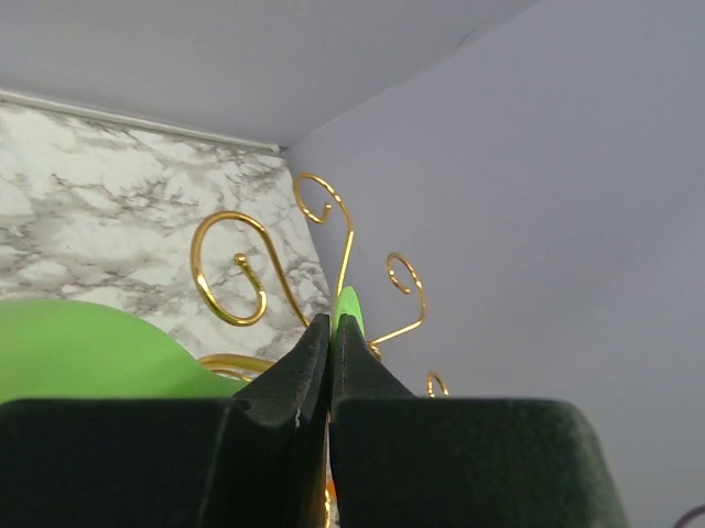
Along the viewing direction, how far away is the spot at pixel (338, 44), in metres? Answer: around 0.605 metres
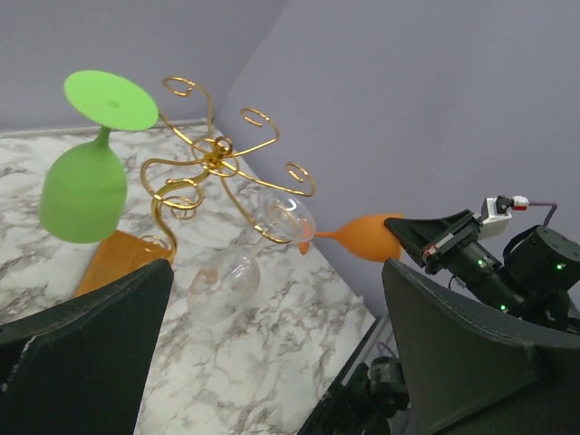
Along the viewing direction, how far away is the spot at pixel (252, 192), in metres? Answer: around 0.942 metres
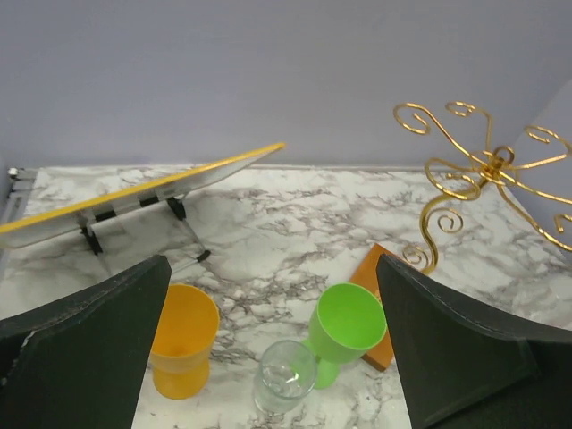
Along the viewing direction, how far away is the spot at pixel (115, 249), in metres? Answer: around 0.582 metres
